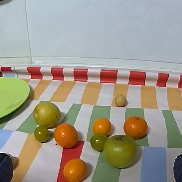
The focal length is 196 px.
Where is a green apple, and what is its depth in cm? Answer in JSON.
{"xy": [120, 151], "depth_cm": 26.3}
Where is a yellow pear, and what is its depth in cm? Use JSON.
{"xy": [47, 114], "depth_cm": 34.6}
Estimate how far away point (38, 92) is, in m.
0.488
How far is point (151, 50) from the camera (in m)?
0.489
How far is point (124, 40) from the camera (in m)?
0.488
